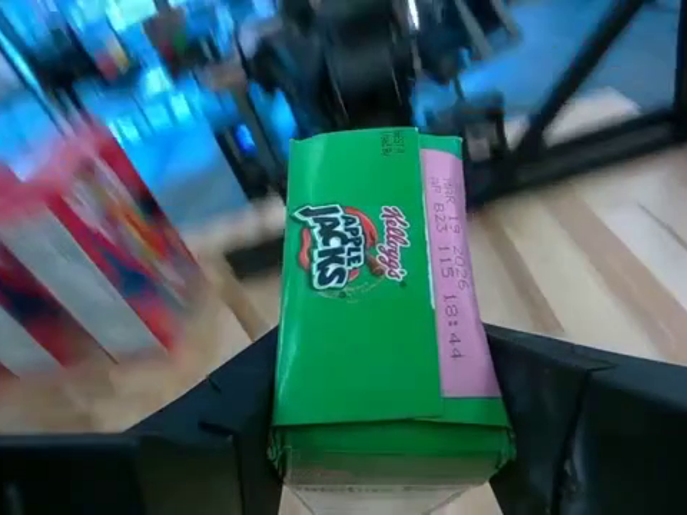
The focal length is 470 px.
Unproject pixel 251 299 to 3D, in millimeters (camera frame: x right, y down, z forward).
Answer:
(-107, 49, 533)

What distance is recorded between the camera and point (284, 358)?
7.9 centimetres

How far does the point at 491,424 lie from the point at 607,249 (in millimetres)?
432

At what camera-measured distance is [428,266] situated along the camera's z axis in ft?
0.291

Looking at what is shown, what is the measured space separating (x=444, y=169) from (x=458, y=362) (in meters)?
0.044

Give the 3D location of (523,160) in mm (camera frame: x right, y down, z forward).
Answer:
(210, -113, 550)

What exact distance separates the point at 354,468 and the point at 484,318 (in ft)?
1.200

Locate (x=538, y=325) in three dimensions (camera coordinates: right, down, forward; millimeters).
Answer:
(166, 58, 400)

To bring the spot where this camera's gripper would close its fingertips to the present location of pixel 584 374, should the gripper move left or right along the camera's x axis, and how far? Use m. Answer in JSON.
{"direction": "right", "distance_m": 0.025}

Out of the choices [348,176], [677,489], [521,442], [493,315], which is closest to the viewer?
[677,489]

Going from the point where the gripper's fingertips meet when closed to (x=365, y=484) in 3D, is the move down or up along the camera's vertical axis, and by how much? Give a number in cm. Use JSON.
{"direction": "down", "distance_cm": 2.4}

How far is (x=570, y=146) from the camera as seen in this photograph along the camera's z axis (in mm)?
556

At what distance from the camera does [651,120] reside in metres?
0.542

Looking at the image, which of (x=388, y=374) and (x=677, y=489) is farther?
(x=388, y=374)

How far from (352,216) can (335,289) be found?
17mm

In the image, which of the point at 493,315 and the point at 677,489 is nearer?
the point at 677,489

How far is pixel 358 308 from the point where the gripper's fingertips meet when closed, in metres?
0.029

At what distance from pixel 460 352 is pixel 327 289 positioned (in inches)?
1.02

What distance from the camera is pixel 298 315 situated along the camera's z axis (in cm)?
8.3

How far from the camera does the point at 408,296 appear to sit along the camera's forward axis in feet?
0.279

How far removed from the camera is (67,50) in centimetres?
273.5

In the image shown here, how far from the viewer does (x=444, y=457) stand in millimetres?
74

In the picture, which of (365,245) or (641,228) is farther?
(641,228)

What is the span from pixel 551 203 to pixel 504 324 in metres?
0.180

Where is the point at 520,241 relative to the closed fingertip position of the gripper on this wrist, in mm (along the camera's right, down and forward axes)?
(177, -37, 378)

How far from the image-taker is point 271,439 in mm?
73

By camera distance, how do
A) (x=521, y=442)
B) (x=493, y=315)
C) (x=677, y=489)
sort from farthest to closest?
(x=493, y=315), (x=521, y=442), (x=677, y=489)
